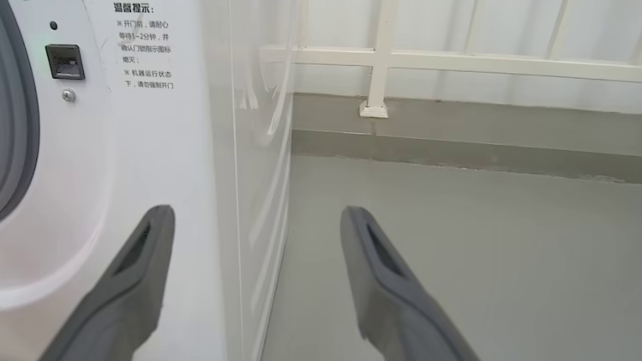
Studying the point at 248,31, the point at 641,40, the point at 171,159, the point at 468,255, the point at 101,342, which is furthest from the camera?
the point at 641,40

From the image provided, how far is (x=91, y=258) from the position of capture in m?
0.299

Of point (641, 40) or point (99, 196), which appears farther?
point (641, 40)

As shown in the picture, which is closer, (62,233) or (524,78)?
(62,233)

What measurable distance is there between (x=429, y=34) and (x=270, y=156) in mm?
865

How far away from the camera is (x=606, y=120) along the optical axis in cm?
128.3

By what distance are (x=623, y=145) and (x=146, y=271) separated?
4.331 feet

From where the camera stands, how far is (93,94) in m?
0.250

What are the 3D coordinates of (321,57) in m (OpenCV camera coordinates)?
(-0.004, -0.341, 1.175)

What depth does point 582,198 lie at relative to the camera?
107.1cm

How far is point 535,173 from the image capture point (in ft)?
3.770

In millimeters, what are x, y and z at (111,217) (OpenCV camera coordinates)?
(-150, 26, 278)

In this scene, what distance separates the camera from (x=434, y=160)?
3.776 feet

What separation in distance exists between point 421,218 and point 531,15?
0.619 m

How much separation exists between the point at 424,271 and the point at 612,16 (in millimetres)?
823

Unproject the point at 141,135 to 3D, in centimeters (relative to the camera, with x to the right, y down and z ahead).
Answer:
(-11.1, -2.8, 24.4)

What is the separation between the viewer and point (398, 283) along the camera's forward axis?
3.36 inches

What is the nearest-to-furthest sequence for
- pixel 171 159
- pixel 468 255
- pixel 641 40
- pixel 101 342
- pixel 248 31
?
1. pixel 101 342
2. pixel 171 159
3. pixel 248 31
4. pixel 468 255
5. pixel 641 40

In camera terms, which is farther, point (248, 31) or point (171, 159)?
point (248, 31)

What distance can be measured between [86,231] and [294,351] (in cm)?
41.2

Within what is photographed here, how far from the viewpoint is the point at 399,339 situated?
0.253ft

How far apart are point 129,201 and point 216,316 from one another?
12.1cm

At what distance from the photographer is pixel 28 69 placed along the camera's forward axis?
0.246 m
